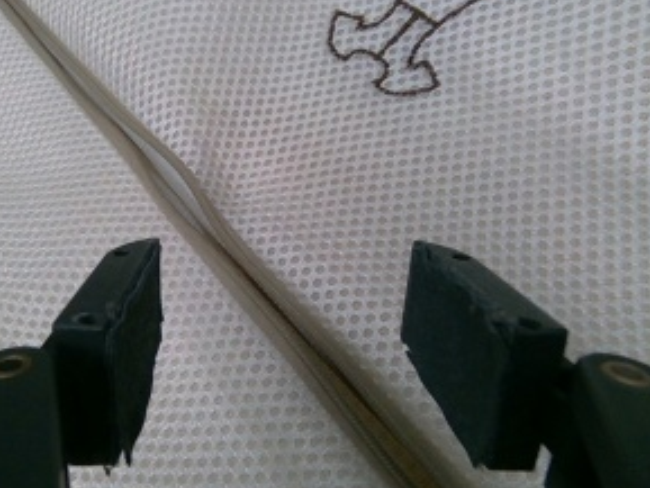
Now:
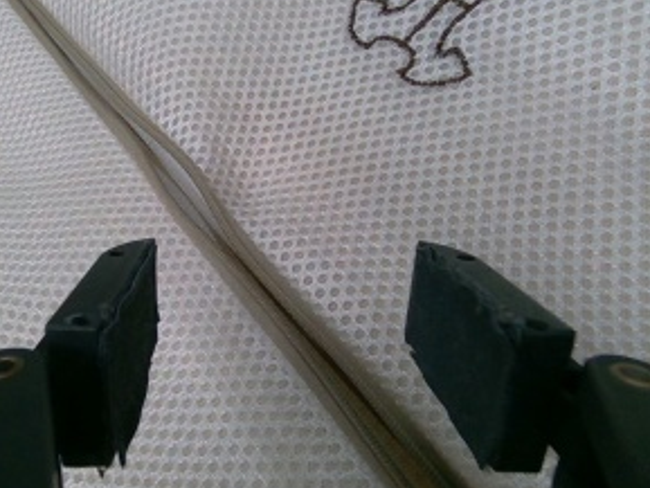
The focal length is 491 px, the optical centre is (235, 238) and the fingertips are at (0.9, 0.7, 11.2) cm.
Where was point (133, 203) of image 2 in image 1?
[128, 203]
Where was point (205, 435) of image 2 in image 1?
[209, 431]
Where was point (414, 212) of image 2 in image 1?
[389, 210]
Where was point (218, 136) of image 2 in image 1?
[208, 140]
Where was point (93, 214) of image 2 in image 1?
[88, 214]
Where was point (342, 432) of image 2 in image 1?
[339, 426]
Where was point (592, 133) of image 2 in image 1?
[547, 139]
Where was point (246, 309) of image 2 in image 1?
[243, 309]
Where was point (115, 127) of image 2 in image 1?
[109, 131]
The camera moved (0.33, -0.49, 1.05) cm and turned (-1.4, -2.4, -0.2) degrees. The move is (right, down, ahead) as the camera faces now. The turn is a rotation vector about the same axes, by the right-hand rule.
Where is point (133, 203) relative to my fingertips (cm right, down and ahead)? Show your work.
Same point in image 1: (128, 203)
Lens distortion: small
Corrected for the turn = (128, 203) rotated by (1.4, 2.4, 0.2) degrees = (149, 191)
Parallax in x = 149 − 133 = 16 px
Pixels from centre = 149 − 235 = -86 px
Depth = (focal length × move right − pixels from centre × move ahead) / parallax = (491 × 0.33 − (-86) × 1.05) / 16 = (162.03 − (-90.3)) / 16 = 252.33 / 16 = 15.8 cm
Right of the camera = (x − centre x) × depth / focal length = (133 − 235) × 15.8 / 491 = -3.3 cm
Down from the camera = (y − centre y) × depth / focal length = (203 − 238) × 15.8 / 491 = -1.1 cm
Offset = (right, down, depth) − fingertips = (-3.3, -1.1, 15.8) − (0.9, 0.7, 11.2) = (-4.2, -1.8, 4.6) cm
Between the fingers? no
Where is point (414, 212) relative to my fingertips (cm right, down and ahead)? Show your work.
Same point in image 1: (389, 210)
Lens distortion: small
Corrected for the turn = (389, 210) rotated by (1.4, 2.4, 0.2) degrees = (412, 198)
Parallax in y = 198 − 212 = -14 px
Pixels from centre = 198 − 238 = -40 px
Depth = (focal length × move down − pixels from centre × move ahead) / parallax = (491 × (-0.49) − (-40) × 1.05) / (-14) = (-240.59 − (-42)) / (-14) = -198.59 / (-14) = 14.2 cm
Right of the camera = (x − centre x) × depth / focal length = (414 − 235) × 14.2 / 491 = 5.2 cm
Down from the camera = (y − centre y) × depth / focal length = (212 − 238) × 14.2 / 491 = -0.8 cm
Offset = (right, down, depth) − fingertips = (5.2, -0.8, 14.2) − (0.9, 0.7, 11.2) = (4.3, -1.5, 3.0) cm
Between the fingers? no
